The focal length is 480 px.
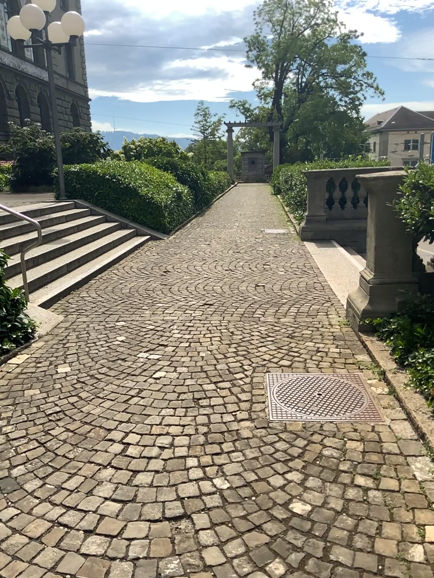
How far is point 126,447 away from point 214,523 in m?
0.76

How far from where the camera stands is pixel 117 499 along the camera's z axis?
2.21 metres

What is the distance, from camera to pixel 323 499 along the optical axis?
221 cm

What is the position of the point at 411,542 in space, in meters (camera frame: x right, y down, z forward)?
(0.79, 1.05, 1.94)

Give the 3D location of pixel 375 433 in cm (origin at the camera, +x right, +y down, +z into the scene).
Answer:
(90, 85, 271)

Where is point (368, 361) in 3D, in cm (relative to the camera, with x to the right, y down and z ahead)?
(119, 62, 376)

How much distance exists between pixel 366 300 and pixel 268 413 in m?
1.91

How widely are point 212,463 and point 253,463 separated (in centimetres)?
21

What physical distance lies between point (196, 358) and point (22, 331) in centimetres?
168

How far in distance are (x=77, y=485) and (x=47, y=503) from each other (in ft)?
0.51

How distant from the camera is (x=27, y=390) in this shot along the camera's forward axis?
3369mm

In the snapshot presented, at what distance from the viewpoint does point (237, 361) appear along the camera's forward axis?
12.2 feet

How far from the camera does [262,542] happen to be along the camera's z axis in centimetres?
195

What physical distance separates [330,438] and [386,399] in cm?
64

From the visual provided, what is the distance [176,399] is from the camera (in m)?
3.16

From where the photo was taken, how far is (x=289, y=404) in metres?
3.07

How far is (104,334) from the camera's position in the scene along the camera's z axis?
14.9 feet

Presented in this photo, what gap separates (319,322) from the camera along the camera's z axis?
4.53m

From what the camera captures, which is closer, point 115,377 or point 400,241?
point 115,377
